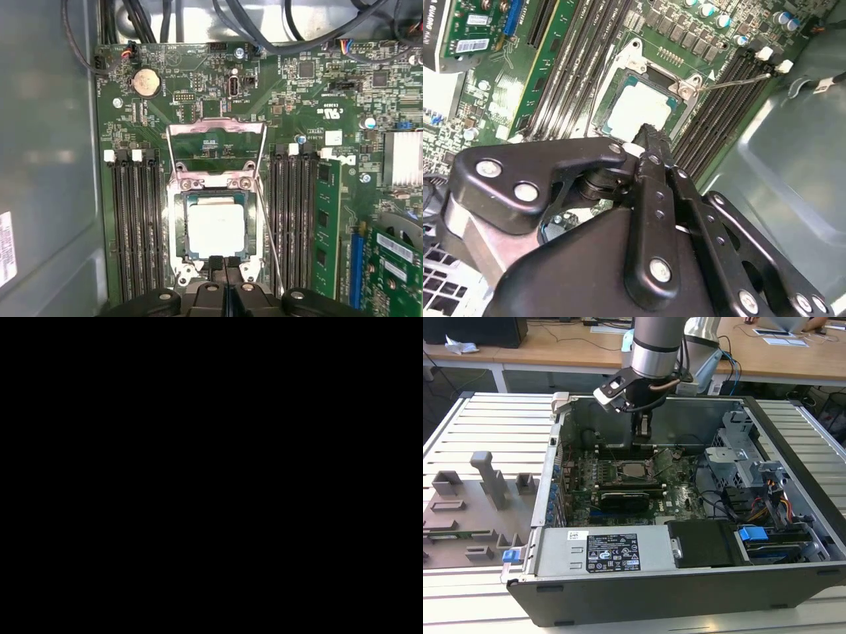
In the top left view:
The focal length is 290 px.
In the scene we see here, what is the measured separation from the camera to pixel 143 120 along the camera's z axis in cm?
22.1

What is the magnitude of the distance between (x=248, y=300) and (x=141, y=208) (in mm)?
142

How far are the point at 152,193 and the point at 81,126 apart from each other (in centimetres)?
7.2

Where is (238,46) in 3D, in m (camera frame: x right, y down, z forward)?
(0.020, -0.086, 0.217)

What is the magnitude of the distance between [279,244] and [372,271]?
0.225ft

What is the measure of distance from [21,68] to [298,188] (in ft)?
0.64

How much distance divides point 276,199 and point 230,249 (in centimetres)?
5.4

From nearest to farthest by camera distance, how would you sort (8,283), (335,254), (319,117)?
(8,283), (335,254), (319,117)

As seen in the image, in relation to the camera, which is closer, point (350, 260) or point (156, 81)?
point (156, 81)

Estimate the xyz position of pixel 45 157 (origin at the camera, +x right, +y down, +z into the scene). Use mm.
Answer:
(-90, 0, 152)

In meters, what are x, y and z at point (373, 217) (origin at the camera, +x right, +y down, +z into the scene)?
(0.132, 0.048, 0.232)

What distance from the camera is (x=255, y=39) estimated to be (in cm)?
18.5

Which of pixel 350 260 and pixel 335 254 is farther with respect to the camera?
pixel 350 260

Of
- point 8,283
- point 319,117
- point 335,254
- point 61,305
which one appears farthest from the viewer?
point 319,117

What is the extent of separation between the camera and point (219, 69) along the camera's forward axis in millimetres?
219

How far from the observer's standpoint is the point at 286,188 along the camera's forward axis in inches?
8.83

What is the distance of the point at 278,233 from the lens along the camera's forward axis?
0.754ft

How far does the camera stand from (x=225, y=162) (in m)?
0.23

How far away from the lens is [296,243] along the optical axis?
0.756 feet

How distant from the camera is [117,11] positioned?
0.743 feet

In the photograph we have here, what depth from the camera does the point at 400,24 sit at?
0.22 m

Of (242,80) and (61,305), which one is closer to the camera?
(61,305)

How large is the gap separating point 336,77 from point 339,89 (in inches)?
0.40
